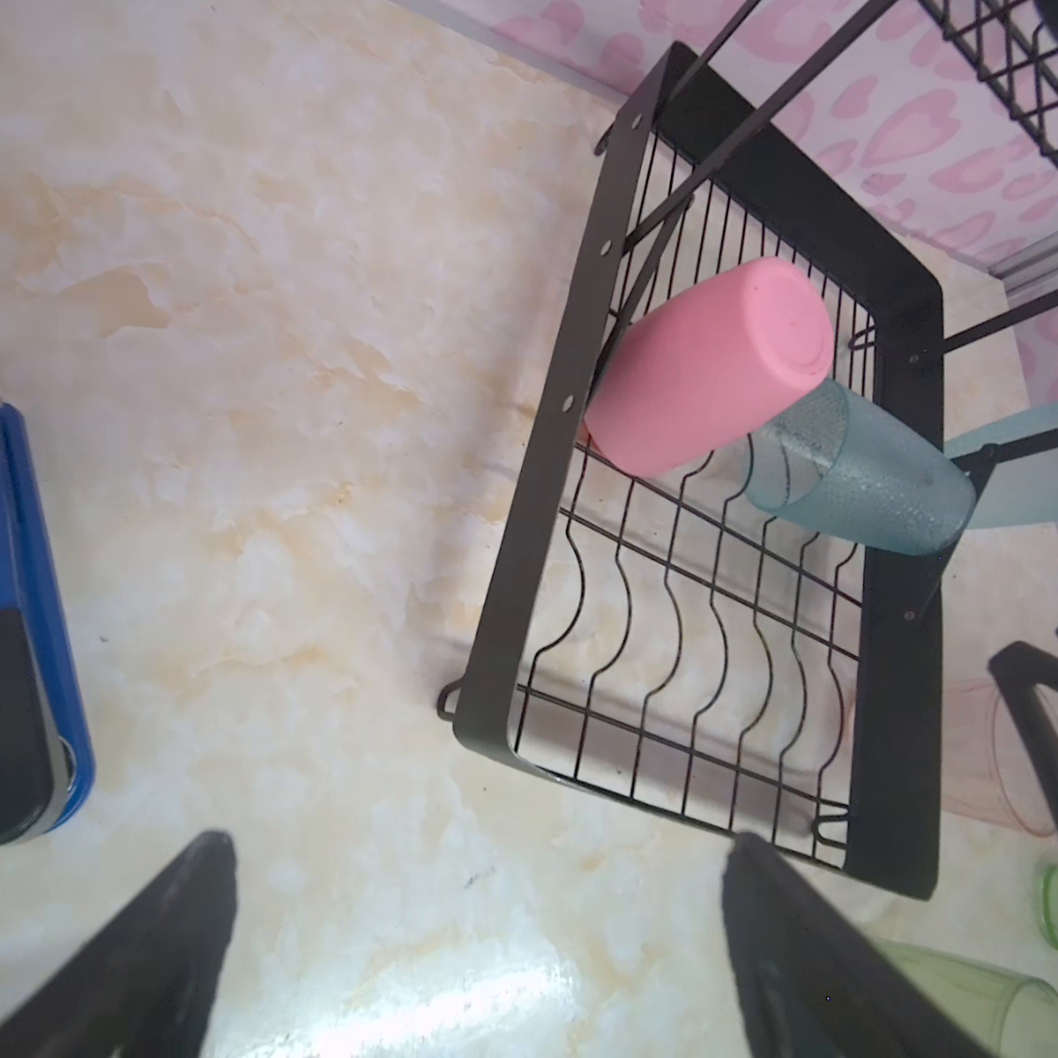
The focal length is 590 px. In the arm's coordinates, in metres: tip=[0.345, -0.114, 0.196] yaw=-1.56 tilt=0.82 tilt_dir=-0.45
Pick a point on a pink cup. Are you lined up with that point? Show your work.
Pink cup: at (721, 358)
Where the gripper would land if it went straight down: (280, 759)
Error right in the image ~ 0.153 m
Error up in the image ~ 0.155 m
Image right, in the arm's axes = (cos(yaw), sin(yaw)) = (cos(-1.56), sin(-1.56)) = (0.011, -1.000)
Image up, in the arm's axes = (-sin(yaw), cos(yaw)) = (1.000, 0.011)
Move = error right * image right + error up * image up = 0.153 * (0.011, -1.000) + 0.155 * (1.000, 0.011) = (0.157, -0.151) m
Goal = tip + move = (0.345, -0.114) + (0.157, -0.151) = (0.502, -0.265) m
Distance to move = sqrt(0.157**2 + (-0.151)**2) = 0.218 m
Lined up (within 0.02 m)? 0.218 >= 0.02, so no
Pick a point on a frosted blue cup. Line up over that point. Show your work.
Frosted blue cup: at (845, 472)
Where the gripper would land if it went straight down: (280, 759)
Error right in the image ~ 0.272 m
Error up in the image ~ 0.133 m
Image right, in the arm's axes = (cos(yaw), sin(yaw)) = (cos(-1.56), sin(-1.56)) = (0.011, -1.000)
Image up, in the arm's axes = (-sin(yaw), cos(yaw)) = (1.000, 0.011)
Move = error right * image right + error up * image up = 0.272 * (0.011, -1.000) + 0.133 * (1.000, 0.011) = (0.136, -0.271) m
Goal = tip + move = (0.345, -0.114) + (0.136, -0.271) = (0.481, -0.385) m
Distance to move = sqrt(0.136**2 + (-0.271)**2) = 0.303 m
Lined up to begin with (within 0.02 m)? 0.303 >= 0.02, so no
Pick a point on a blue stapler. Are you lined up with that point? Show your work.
Blue stapler: at (4, 711)
Where the gripper would land if it went straight down: (280, 759)
Error right in the image ~ -0.090 m
Error up in the image ~ 0.022 m
Image right, in the arm's axes = (cos(yaw), sin(yaw)) = (cos(-1.56), sin(-1.56)) = (0.011, -1.000)
Image up, in the arm's axes = (-sin(yaw), cos(yaw)) = (1.000, 0.011)
Move = error right * image right + error up * image up = -0.090 * (0.011, -1.000) + 0.022 * (1.000, 0.011) = (0.021, 0.090) m
Goal = tip + move = (0.345, -0.114) + (0.021, 0.090) = (0.366, -0.024) m
Distance to move = sqrt(0.021**2 + 0.090**2) = 0.092 m
Lined up (within 0.02 m)? 0.092 >= 0.02, so no
